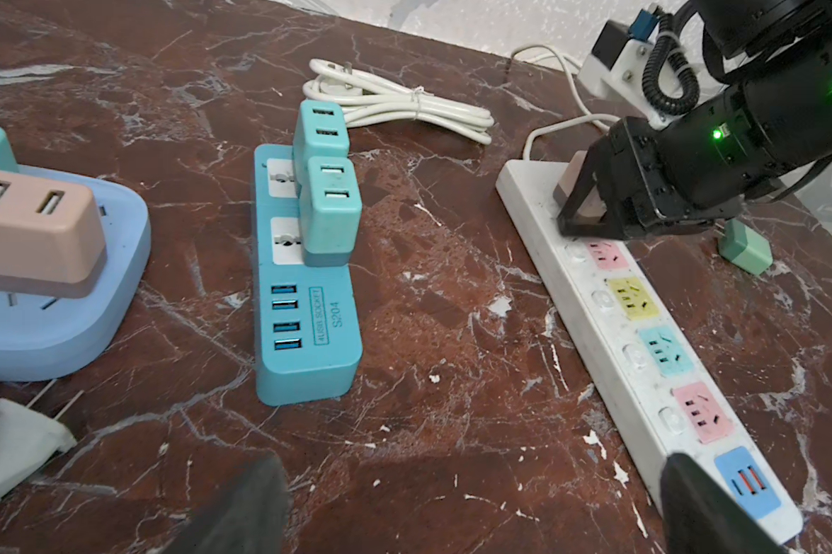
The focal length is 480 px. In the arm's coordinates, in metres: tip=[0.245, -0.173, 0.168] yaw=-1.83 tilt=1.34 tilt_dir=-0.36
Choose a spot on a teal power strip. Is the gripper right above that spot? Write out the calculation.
Teal power strip: pixel (307, 306)
Spot straight below the gripper: below the picture
Error right in the picture ≈ -0.040 m
Error up in the picture ≈ 0.126 m
Picture right, in the arm's axes = (cos(yaw), sin(yaw)) = (cos(-1.83), sin(-1.83)) = (-0.256, -0.967)
Picture up, in the arm's axes = (-sin(yaw), cos(yaw)) = (0.967, -0.256)
Move = error right × picture right + error up × picture up = -0.040 × (-0.256, -0.967) + 0.126 × (0.967, -0.256) = (0.132, 0.006) m
Goal = tip + move = (0.245, -0.173) + (0.132, 0.006) = (0.377, -0.167) m
Distance to move = √(0.132² + 0.006²) = 0.132 m
Lined up (within 0.02 m)? 0.132 ≥ 0.02, so no
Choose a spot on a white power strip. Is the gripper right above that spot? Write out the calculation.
White power strip: pixel (670, 412)
Spot straight below the gripper: below the picture
Error right in the picture ≈ 0.190 m
Error up in the picture ≈ 0.109 m
Picture right, in the arm's axes = (cos(yaw), sin(yaw)) = (cos(-1.83), sin(-1.83)) = (-0.256, -0.967)
Picture up, in the arm's axes = (-sin(yaw), cos(yaw)) = (0.967, -0.256)
Move = error right × picture right + error up × picture up = 0.190 × (-0.256, -0.967) + 0.109 × (0.967, -0.256) = (0.057, -0.212) m
Goal = tip + move = (0.245, -0.173) + (0.057, -0.212) = (0.302, -0.385) m
Distance to move = √(0.057² + (-0.212)²) = 0.220 m
Lined up (within 0.02 m)? 0.220 ≥ 0.02, so no
